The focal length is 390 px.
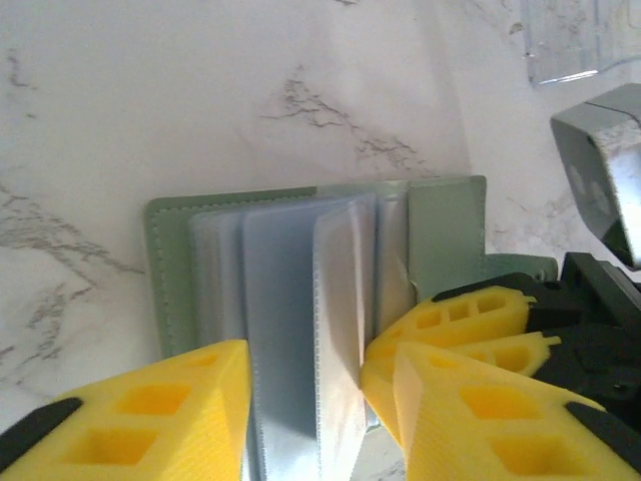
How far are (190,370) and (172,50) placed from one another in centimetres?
8.2

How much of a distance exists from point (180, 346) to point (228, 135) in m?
0.063

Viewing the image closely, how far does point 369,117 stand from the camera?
0.148 meters

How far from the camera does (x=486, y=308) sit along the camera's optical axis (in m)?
0.147

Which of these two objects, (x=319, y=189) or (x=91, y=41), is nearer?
(x=91, y=41)

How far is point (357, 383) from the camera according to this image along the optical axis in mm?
138

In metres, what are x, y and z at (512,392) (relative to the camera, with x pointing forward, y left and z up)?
(0.068, -0.034, -0.027)

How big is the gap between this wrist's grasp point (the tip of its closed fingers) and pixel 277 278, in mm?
25

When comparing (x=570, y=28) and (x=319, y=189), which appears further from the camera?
(x=570, y=28)

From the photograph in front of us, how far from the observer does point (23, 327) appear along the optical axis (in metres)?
0.091

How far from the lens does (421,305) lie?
0.160m

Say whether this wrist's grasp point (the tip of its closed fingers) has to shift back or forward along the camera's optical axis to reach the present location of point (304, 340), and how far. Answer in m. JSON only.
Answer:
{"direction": "forward", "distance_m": 0.022}

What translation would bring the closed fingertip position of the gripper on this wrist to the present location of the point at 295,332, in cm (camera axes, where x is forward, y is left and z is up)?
(1.9, 0.8, 0.2)

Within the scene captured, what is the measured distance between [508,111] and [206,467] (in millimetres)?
213

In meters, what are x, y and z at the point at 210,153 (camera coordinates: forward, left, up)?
(0.113, 0.031, 0.025)

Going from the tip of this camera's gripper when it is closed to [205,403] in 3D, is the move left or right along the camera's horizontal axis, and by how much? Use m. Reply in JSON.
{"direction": "left", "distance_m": 0.019}

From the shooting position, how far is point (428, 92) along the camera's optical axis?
16.6 cm

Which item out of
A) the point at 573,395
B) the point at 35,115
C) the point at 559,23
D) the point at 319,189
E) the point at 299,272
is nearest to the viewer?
the point at 573,395

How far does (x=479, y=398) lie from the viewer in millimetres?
70

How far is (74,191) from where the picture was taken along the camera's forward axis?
9.4cm

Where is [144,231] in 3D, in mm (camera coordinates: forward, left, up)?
(105, 47, 2)

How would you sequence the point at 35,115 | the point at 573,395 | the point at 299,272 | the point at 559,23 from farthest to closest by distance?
1. the point at 559,23
2. the point at 299,272
3. the point at 35,115
4. the point at 573,395

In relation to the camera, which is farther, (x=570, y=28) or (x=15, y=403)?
(x=570, y=28)

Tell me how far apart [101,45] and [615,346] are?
15.5 cm

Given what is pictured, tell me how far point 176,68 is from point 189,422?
8.9cm

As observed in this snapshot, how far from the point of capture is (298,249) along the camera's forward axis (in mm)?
110

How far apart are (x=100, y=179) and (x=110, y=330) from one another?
0.129 ft
